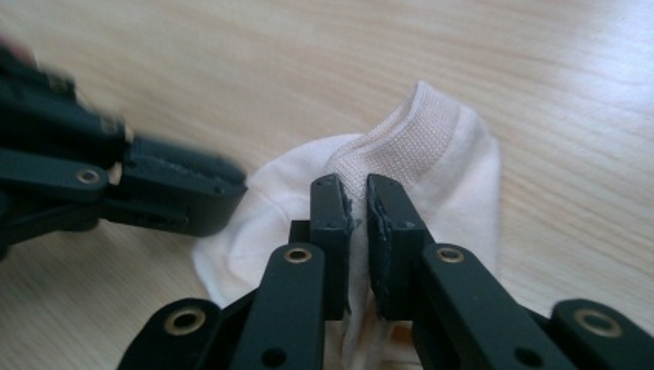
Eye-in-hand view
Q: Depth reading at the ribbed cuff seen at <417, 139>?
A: 3.7 in
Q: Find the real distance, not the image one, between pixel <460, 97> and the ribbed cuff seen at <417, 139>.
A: 2.8 in
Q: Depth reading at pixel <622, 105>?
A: 5.4 in
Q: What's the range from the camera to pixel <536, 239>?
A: 4.5 in
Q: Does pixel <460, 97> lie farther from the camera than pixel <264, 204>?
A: Yes
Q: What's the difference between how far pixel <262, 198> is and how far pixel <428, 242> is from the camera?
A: 2.0 in
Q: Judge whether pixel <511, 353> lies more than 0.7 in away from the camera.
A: Yes
